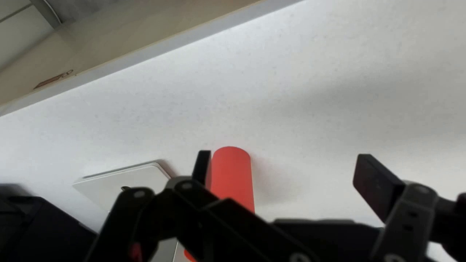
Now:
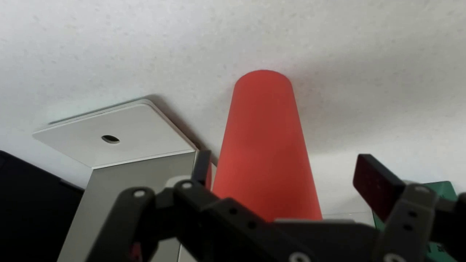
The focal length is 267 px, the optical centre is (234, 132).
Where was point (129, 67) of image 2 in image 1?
[146, 143]
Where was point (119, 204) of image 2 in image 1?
on the gripper
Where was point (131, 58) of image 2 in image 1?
[148, 137]
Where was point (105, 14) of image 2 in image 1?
[136, 115]
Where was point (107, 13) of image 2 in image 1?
[137, 115]
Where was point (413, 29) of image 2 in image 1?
[313, 127]
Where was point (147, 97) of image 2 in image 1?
[156, 161]
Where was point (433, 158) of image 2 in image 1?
[363, 208]
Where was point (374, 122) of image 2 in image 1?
[310, 180]
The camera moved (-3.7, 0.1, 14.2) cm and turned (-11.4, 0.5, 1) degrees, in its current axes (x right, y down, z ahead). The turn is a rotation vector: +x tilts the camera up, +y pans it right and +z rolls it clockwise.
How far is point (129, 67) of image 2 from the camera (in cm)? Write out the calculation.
Same point in image 1: (146, 143)
Lens distortion: small
Corrected for the turn = (146, 143) rotated by (11.4, -0.5, -1) degrees = (142, 91)
Shift in y = 91 - 67 = 24 px
Pixels from centre = 91 - 132 = -41 px
Depth = (focal length * move down - pixels from centre * move ahead) / shift = (267 * 0.1 - (-41) * 14.2) / 24 = (26.7 - (-582.2)) / 24 = 608.9 / 24 = 25.4 cm
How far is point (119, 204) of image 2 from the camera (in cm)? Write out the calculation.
Same point in image 1: it moves with the camera, so can't triangulate
Depth ~ 10.1 cm
